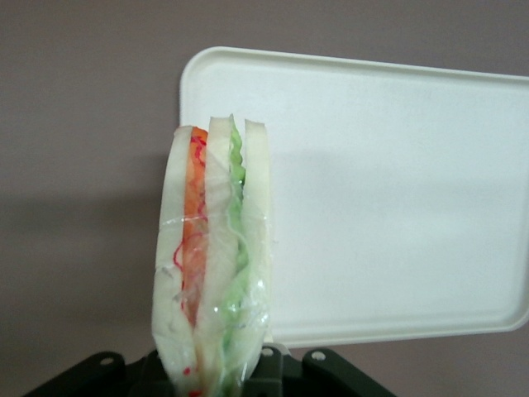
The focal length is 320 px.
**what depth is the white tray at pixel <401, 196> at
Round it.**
~31 centimeters

